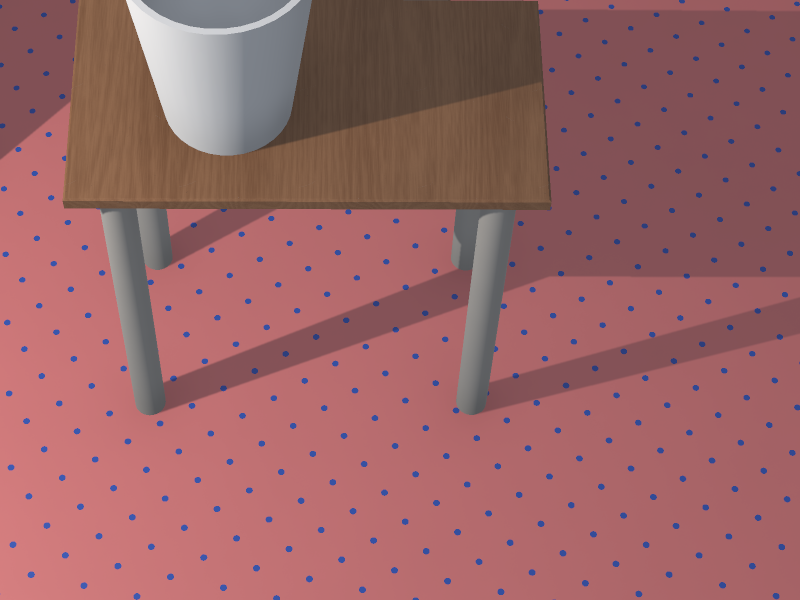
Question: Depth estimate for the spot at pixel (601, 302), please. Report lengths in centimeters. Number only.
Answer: 109.6

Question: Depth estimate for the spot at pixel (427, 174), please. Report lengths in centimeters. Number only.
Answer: 87.6

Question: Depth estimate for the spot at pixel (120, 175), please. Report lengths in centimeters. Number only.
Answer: 87.0

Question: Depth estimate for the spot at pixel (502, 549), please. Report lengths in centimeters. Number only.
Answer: 102.0

